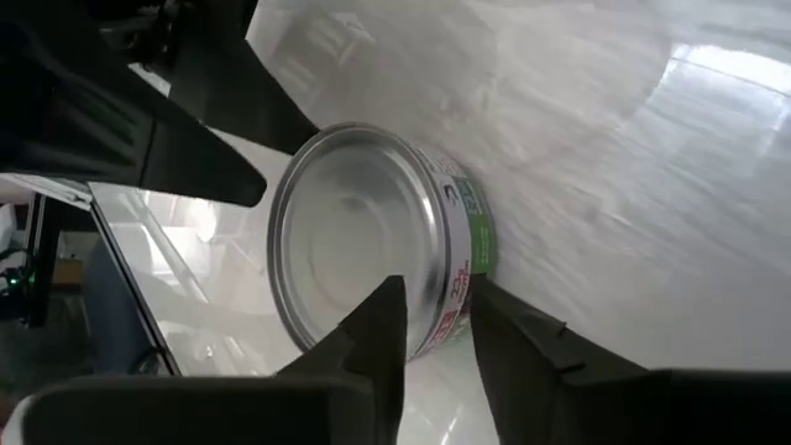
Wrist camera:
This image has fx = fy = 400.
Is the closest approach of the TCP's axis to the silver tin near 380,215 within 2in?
yes

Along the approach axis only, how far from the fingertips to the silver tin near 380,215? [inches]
roughly 0.8in

